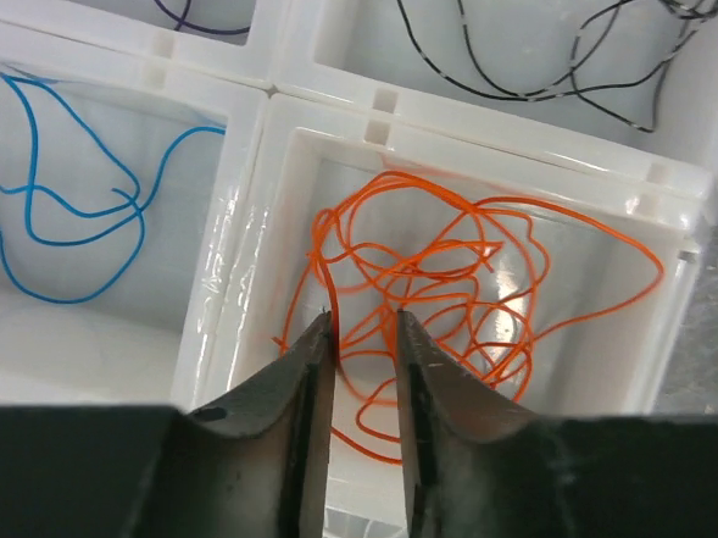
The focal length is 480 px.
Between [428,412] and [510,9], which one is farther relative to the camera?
[510,9]

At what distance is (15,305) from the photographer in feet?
0.722

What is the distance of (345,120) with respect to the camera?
147mm

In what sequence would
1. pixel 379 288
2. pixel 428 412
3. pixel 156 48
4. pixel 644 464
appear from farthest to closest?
pixel 379 288 > pixel 156 48 > pixel 428 412 > pixel 644 464

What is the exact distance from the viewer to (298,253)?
0.709 feet

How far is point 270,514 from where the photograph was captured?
62mm

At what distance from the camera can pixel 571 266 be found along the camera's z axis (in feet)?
0.728

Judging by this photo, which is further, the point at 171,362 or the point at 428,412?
the point at 171,362

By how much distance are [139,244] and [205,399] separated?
10.5 centimetres

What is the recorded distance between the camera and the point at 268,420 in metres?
0.072

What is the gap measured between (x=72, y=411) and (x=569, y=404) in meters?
0.228

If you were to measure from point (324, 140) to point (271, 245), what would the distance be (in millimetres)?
38

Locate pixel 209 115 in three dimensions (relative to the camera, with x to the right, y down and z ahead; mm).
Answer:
(-48, -49, 154)

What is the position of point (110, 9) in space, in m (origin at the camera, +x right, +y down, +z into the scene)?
(-0.114, -0.120, 0.220)

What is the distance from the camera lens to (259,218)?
152 millimetres

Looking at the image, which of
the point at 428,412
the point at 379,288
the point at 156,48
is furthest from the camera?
the point at 379,288

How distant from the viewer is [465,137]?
146 mm

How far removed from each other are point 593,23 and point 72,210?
0.256 metres

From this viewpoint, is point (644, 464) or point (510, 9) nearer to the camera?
point (644, 464)

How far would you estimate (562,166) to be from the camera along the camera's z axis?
0.480ft

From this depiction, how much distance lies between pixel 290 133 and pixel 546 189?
3.22 inches

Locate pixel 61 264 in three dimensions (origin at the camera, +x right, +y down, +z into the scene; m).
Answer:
(-0.144, -0.002, 0.232)

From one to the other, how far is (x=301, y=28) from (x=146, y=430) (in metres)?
0.139
